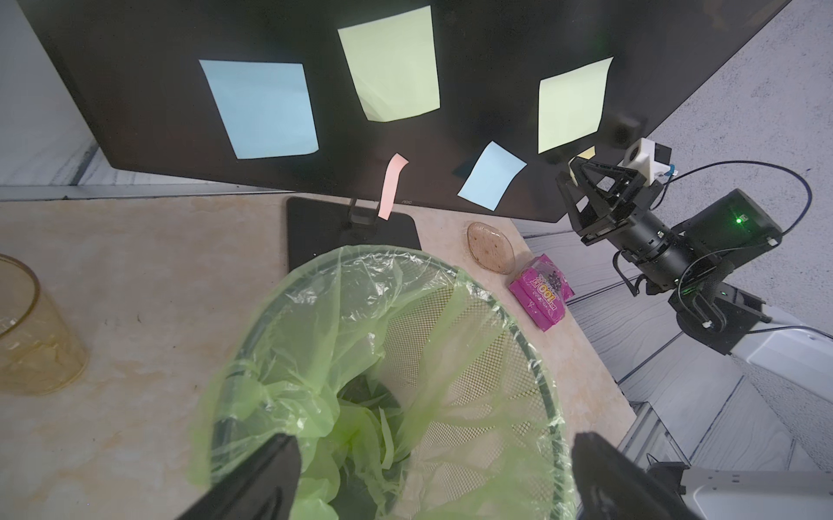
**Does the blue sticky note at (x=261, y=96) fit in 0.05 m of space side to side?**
No.

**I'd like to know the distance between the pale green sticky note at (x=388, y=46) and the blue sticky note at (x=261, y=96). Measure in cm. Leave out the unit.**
11.5

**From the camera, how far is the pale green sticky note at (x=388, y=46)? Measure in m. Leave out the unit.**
0.237

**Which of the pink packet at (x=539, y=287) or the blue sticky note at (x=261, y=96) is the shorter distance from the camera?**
blue sticky note

